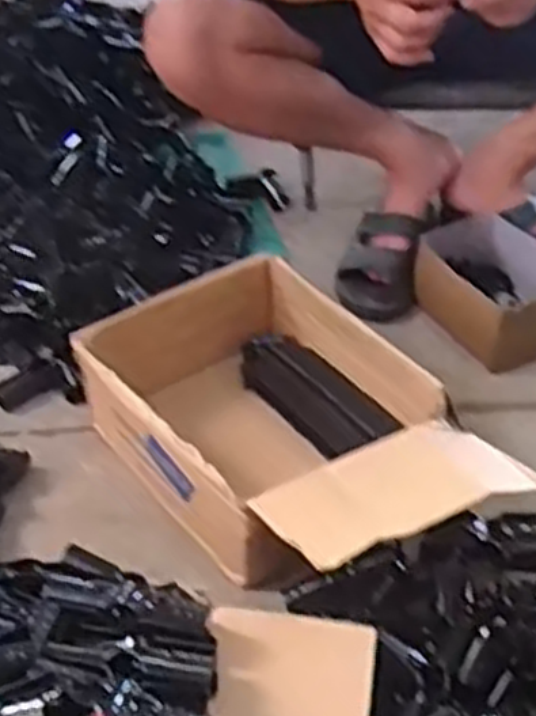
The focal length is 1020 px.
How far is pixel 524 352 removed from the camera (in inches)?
50.81

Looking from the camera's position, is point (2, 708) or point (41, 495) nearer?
point (2, 708)

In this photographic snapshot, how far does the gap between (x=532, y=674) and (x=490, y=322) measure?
559 millimetres

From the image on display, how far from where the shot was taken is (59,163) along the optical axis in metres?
1.435

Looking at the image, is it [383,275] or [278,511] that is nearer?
[278,511]

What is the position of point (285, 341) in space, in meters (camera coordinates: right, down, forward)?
(0.022, -0.019, 1.279)

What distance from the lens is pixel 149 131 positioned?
1.745 meters

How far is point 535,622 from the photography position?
0.849 metres

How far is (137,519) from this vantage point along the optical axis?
1.143 metres

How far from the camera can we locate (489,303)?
1.328 m

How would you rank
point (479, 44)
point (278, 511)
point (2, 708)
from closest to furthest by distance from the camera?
point (2, 708) < point (278, 511) < point (479, 44)

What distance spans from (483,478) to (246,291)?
1.407ft

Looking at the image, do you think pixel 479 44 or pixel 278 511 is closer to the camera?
pixel 278 511

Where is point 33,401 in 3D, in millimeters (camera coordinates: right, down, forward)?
(-289, 55, 1269)

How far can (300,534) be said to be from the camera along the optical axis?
0.881 metres

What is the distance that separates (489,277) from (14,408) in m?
0.657

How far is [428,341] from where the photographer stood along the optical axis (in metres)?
1.352

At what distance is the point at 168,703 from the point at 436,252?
829 millimetres

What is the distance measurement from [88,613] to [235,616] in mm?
130

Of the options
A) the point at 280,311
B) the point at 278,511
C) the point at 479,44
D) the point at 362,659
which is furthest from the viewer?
the point at 479,44

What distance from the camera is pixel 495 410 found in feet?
4.102

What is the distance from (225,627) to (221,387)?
457 mm

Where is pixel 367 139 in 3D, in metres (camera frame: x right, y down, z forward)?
(0.137, -0.298, 1.427)
